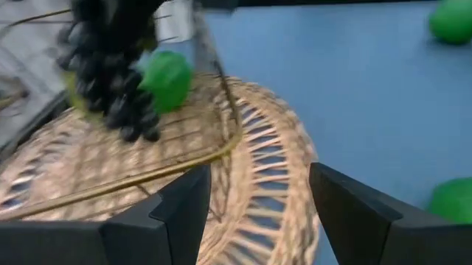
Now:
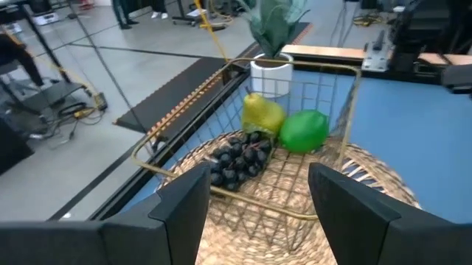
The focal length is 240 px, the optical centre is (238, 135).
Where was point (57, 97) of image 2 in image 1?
out of view
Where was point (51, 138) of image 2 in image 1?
out of view
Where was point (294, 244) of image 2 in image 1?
hidden
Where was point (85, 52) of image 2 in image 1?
out of view
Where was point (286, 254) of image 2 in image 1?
hidden
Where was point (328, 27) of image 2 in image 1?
out of view
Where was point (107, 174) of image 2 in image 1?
hidden
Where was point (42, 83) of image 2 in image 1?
out of view
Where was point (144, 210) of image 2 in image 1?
on the gripper
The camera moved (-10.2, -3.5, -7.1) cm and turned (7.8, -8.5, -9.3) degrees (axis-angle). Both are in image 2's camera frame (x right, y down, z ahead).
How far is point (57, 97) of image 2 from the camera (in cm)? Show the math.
Match in image 1: out of view, so can't triangulate
Depth ≈ 246.1 cm
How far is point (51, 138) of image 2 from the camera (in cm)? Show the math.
Match in image 1: out of view, so can't triangulate
Depth ≈ 212.7 cm
